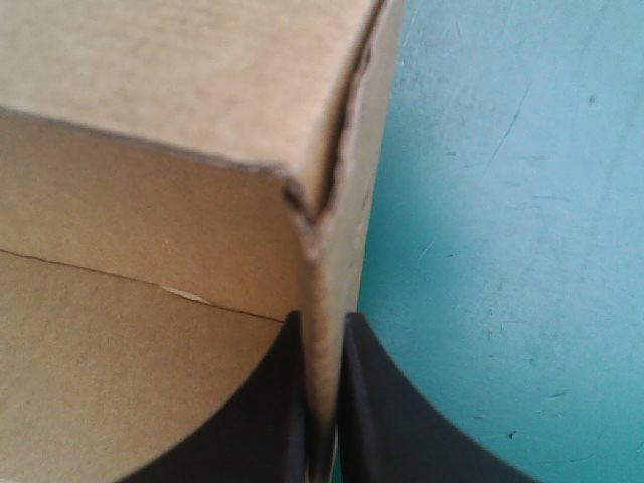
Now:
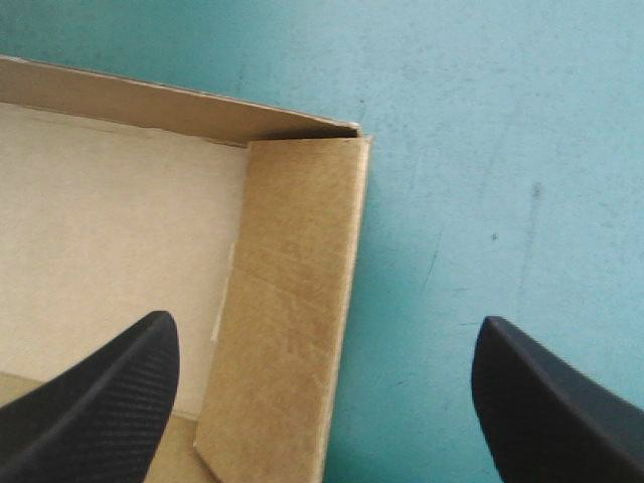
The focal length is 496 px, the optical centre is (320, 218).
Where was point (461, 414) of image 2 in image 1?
[518, 296]
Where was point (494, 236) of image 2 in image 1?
[591, 99]
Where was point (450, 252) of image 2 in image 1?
[534, 113]
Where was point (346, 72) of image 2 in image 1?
out of view
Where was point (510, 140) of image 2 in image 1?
out of view
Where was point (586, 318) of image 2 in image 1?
out of view
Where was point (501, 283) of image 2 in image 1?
[591, 154]
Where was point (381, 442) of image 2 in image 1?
[424, 315]
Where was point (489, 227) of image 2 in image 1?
[587, 87]
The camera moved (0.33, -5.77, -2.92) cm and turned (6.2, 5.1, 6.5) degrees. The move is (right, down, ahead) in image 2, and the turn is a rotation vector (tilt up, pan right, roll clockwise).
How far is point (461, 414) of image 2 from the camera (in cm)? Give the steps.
Same point in image 1: (518, 296)
Lens distortion: small
Without the rotation = (518, 296) rotated by (-6.2, -5.1, -6.5) degrees = (482, 328)
Disparity in y = 328 − 414 = -86 px
Pixels from centre = 328 − 218 = 110 px
Depth = (focal length × move down − pixels from centre × move ahead) / disparity = (496 × (-5.77) − 110 × (-2.92)) / (-86) = (-2861.92 − (-321.2)) / (-86) = -2540.72 / (-86) = 29.5 cm
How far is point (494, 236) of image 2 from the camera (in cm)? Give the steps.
Same point in image 1: (591, 99)
Lens distortion: small
Without the rotation = (591, 99) rotated by (-6.2, -5.1, -6.5) degrees = (520, 133)
Disparity in y = 133 − 236 = -103 px
Pixels from centre = 133 − 218 = -85 px
Depth = (focal length × move down − pixels from centre × move ahead) / disparity = (496 × (-5.77) − (-85) × (-2.92)) / (-103) = (-2861.92 − 248.2) / (-103) = -3110.12 / (-103) = 30.2 cm
